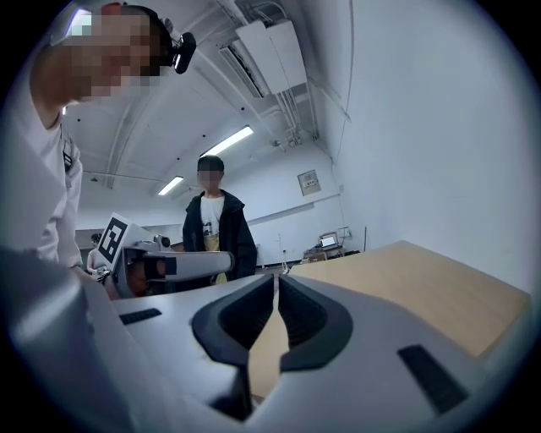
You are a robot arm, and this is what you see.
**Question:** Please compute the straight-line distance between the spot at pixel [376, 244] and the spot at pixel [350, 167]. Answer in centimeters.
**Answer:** approximately 119.0 centimeters

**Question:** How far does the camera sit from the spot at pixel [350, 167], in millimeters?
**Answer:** approximately 1714 millimeters

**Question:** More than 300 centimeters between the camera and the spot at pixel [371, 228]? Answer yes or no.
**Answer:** no

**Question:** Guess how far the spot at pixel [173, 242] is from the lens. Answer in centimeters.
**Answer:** approximately 463.5 centimeters

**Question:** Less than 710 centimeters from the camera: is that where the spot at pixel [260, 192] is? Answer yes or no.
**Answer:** yes

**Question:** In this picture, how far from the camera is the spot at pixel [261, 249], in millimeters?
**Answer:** approximately 3635 millimeters

